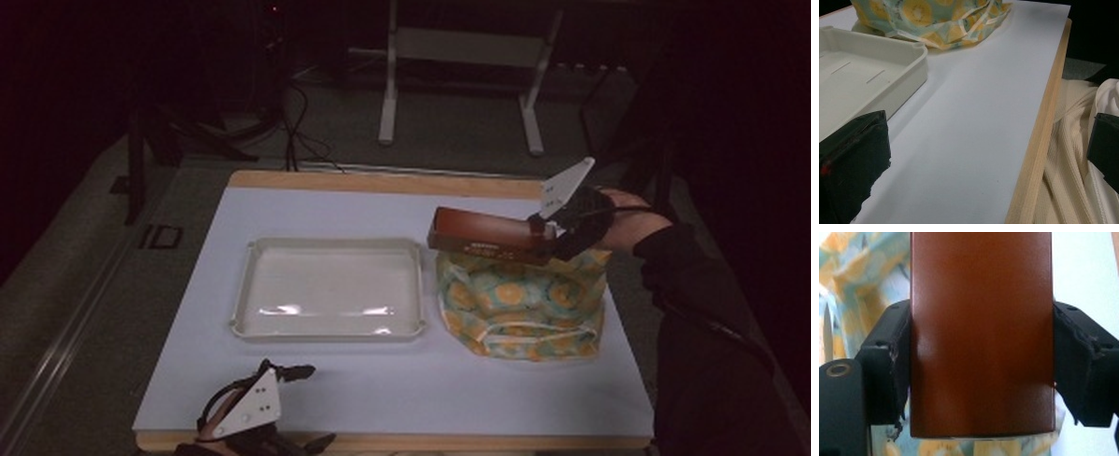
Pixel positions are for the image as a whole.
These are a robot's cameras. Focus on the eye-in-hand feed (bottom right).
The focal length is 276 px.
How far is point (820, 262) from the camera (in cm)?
25.3
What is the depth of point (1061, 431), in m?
0.31
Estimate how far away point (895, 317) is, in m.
0.09
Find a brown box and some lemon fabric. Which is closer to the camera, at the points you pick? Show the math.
Brown box: pixel (982, 284), depth ~ 9.0 cm
Lemon fabric: pixel (837, 302), depth ~ 19.4 cm
Compare the depths: 9.0 < 19.4
Answer: brown box
